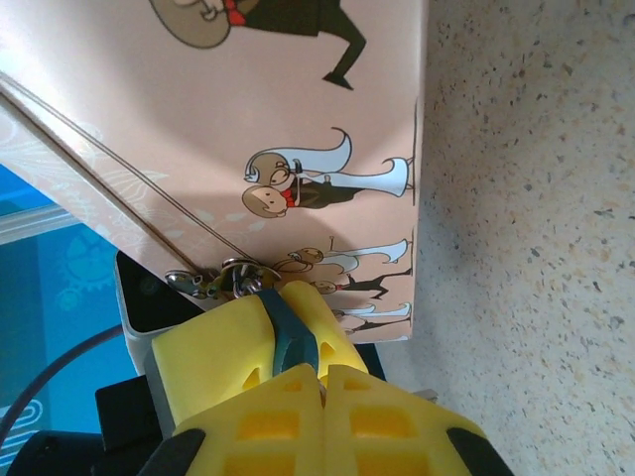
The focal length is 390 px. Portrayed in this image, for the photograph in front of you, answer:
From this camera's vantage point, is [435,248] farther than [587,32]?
Yes

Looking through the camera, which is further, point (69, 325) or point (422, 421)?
point (69, 325)

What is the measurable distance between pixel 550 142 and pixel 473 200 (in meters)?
0.064

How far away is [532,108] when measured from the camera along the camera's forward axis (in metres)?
0.132

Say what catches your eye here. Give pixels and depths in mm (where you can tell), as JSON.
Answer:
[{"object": "tiny dark padlock", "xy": [291, 338], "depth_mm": 98}, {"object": "small silver metal latch", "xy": [231, 280]}]

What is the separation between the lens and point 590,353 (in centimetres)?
13.7

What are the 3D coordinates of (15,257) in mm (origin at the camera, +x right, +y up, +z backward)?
(-629, -32, -796)

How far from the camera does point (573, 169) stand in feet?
0.399

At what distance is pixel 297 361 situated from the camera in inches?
4.00

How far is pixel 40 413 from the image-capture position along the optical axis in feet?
2.310

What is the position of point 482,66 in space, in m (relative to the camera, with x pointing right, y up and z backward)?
(0.065, 0.070, -0.153)

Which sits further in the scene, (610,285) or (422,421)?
(610,285)

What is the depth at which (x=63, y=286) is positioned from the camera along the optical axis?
2.552ft

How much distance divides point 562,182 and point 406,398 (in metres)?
0.098

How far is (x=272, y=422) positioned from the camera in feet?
0.234

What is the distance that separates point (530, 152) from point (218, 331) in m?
0.123

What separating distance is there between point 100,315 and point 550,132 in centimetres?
83.0

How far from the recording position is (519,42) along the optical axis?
0.129 metres
